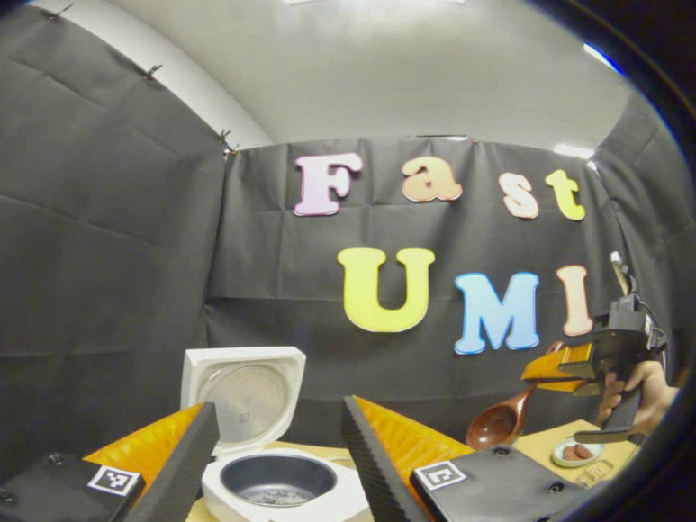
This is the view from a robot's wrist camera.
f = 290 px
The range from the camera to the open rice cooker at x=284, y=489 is 451mm.
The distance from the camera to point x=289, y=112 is 2619mm.
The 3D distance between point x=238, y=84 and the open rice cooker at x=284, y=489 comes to 3160mm.
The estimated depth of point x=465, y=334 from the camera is 943mm.
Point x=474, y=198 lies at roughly 1095mm from the camera.
